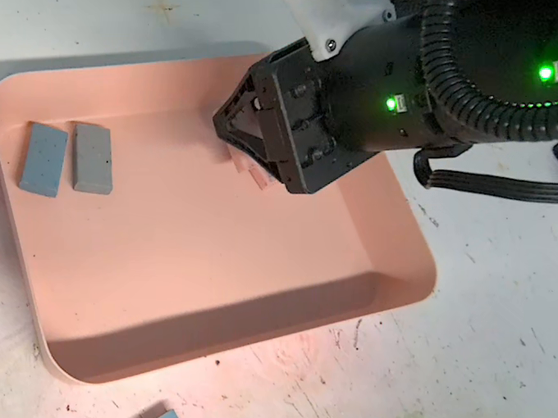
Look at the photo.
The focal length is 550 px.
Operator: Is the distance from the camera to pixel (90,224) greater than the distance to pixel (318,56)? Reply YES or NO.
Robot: YES
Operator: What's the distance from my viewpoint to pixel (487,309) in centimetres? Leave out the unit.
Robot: 50.0
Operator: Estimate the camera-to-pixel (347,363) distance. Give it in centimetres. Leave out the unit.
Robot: 41.0
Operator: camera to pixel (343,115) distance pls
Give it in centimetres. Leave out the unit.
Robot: 29.9
